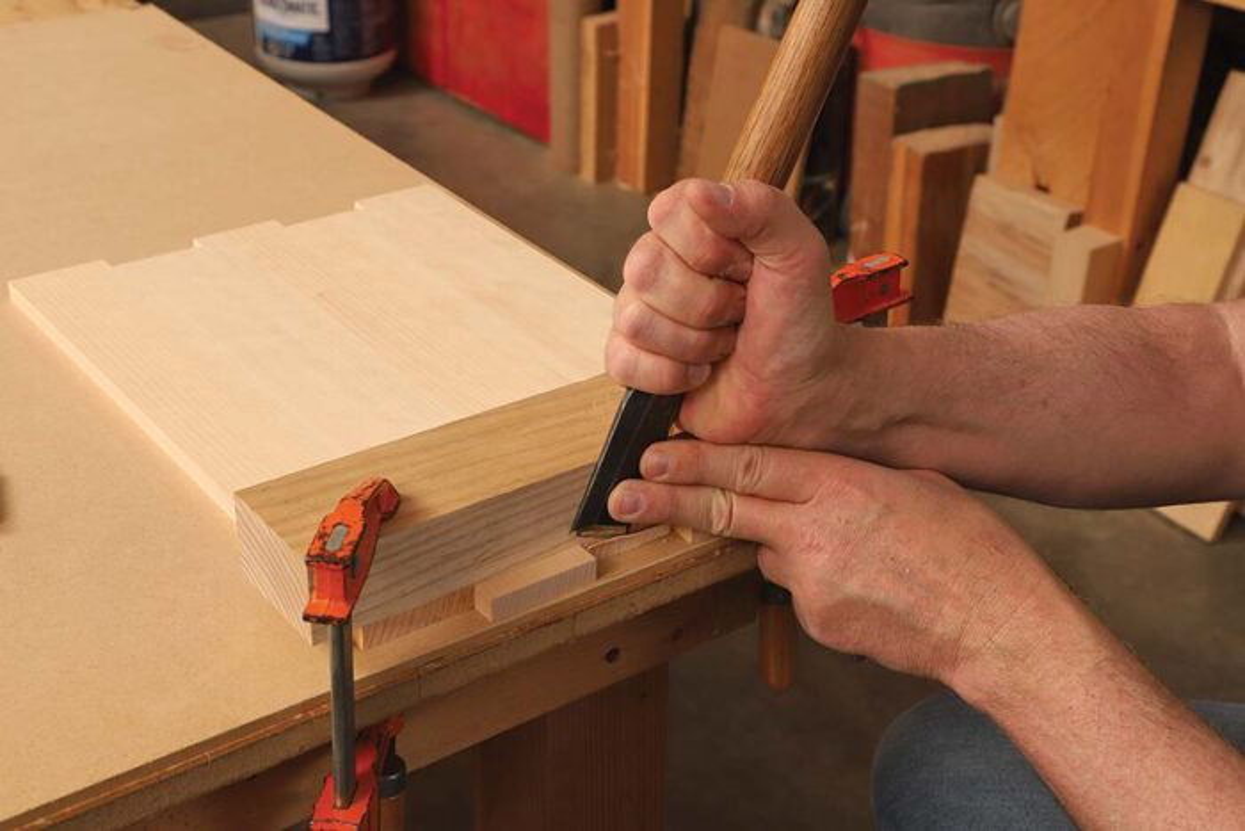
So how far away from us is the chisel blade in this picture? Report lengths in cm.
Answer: About 116.6cm.
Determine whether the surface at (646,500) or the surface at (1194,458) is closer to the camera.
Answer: The surface at (646,500).
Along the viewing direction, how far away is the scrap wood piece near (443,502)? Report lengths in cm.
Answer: About 112.5cm.
